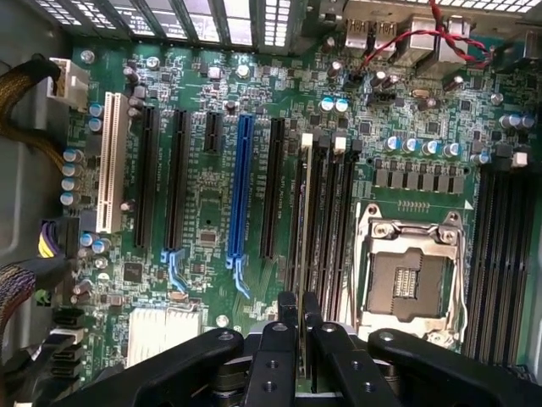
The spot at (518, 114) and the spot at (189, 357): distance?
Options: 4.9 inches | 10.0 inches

10.0 inches

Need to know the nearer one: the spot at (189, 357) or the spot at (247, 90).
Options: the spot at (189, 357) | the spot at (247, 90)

the spot at (189, 357)

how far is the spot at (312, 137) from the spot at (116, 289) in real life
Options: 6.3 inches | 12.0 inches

6.3 inches

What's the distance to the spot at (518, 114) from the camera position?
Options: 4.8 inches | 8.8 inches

8.8 inches

